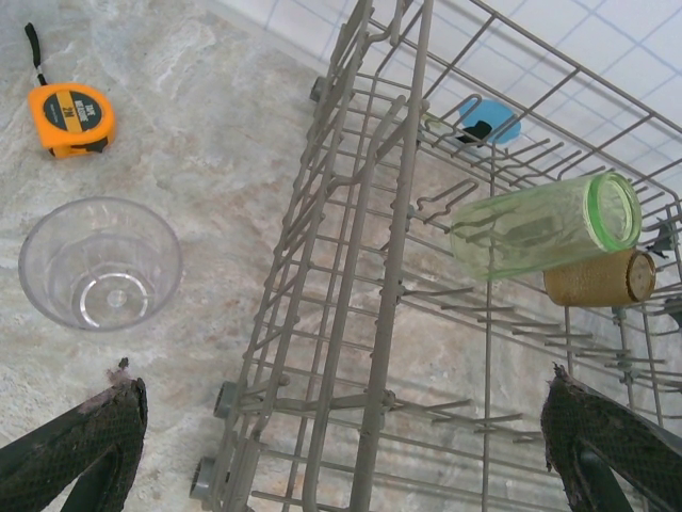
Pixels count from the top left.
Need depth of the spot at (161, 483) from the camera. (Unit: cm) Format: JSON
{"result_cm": 28.5}

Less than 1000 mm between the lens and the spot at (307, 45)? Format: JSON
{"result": true}

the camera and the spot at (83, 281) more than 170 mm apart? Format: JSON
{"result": true}

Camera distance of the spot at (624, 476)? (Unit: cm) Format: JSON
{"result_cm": 7.1}

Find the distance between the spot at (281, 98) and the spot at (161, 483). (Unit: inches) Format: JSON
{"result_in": 14.9}

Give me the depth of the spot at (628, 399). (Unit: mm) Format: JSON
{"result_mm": 494}

